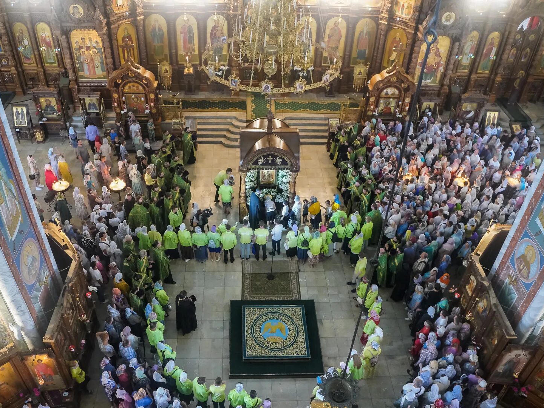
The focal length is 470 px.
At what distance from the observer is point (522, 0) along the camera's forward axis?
20.8 metres

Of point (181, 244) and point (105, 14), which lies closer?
point (181, 244)

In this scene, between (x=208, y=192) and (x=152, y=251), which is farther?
(x=208, y=192)

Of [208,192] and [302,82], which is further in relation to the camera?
[208,192]

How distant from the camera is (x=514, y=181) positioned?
1689cm

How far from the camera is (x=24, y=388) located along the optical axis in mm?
10215

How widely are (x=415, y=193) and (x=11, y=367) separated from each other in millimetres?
12735

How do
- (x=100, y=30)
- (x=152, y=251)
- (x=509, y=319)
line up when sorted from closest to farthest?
(x=509, y=319) < (x=152, y=251) < (x=100, y=30)

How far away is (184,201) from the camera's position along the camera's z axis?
52.0ft

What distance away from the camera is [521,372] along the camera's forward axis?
35.5 feet

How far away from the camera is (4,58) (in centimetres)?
2152

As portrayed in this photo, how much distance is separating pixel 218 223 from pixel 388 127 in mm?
8543

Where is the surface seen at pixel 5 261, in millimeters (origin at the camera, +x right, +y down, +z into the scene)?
(-4888, 1058, 8553)

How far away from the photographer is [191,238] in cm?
1401

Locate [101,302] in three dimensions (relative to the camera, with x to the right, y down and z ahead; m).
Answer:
(-4.82, 2.78, 13.22)

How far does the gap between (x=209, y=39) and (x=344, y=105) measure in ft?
23.3

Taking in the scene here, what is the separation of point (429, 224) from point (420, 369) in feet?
15.8

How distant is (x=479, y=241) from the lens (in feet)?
44.0

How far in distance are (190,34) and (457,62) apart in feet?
41.3

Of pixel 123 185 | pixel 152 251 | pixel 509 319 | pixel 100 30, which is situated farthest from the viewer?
pixel 100 30

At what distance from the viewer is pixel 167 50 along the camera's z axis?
2265cm

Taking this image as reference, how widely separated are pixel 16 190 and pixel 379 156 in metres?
12.0

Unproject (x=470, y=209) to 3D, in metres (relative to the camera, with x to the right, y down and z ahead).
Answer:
(6.34, 0.16, 15.21)
